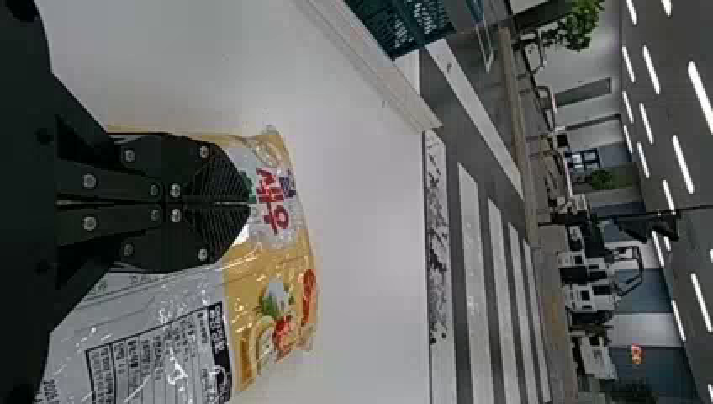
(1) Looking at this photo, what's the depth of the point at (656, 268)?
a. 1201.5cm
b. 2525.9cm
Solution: a. 1201.5cm
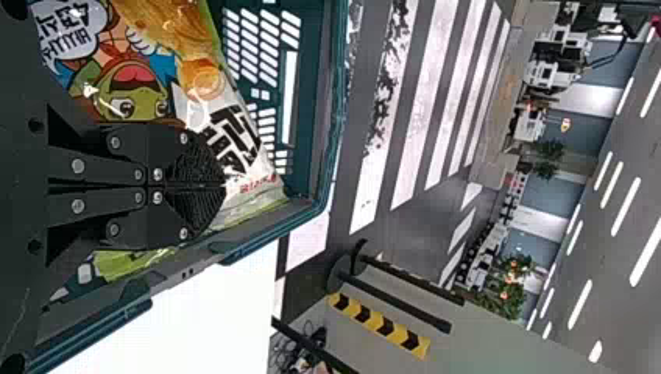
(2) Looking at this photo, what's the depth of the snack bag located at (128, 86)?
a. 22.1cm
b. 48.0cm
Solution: a. 22.1cm
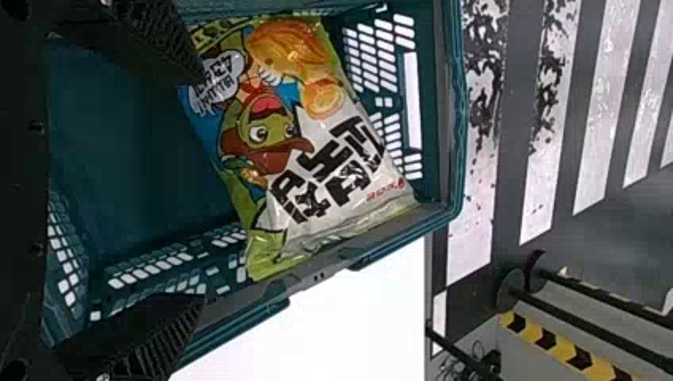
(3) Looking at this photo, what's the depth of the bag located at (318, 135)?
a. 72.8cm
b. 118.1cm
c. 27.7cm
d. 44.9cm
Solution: c. 27.7cm
